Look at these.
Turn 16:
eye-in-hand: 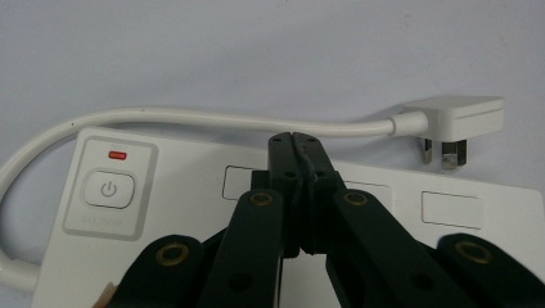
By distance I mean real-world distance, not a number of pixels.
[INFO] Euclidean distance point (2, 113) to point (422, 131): 0.205 m
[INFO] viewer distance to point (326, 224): 0.079 m
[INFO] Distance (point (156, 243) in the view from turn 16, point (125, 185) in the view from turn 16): 0.058 m
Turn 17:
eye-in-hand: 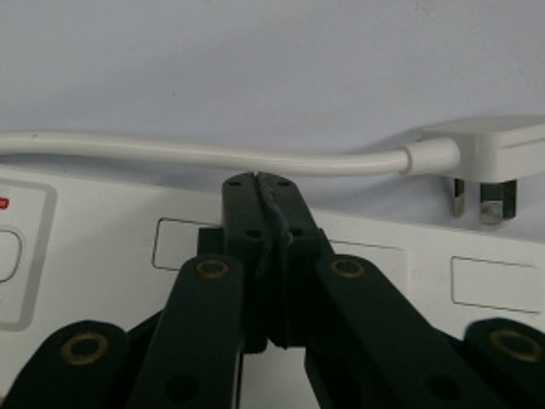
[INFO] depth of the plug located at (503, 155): 0.128 m
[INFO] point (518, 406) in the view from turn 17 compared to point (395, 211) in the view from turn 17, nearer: point (518, 406) in the view from turn 17
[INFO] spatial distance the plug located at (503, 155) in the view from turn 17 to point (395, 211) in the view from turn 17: 0.039 m
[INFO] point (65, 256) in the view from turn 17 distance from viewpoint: 0.102 m
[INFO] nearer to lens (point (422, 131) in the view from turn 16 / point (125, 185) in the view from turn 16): point (125, 185) in the view from turn 16
